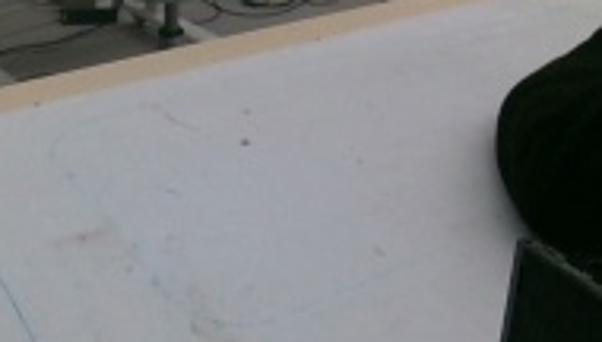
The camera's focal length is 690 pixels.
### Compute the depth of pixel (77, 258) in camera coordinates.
The estimated depth of pixel (77, 258) from the camera is 27.6 cm.

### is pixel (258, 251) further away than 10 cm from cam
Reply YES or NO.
YES

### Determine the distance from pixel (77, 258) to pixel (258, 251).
A string stretched from pixel (77, 258) to pixel (258, 251) would measure 7.6 cm.

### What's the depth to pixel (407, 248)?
Pixel (407, 248) appears at a camera distance of 30.5 cm.

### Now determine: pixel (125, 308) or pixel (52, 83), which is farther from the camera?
Of pixel (125, 308) and pixel (52, 83), the more remote from the camera is pixel (52, 83).

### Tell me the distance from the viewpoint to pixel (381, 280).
Along the camera's viewing axis, pixel (381, 280) is 28.5 cm out.

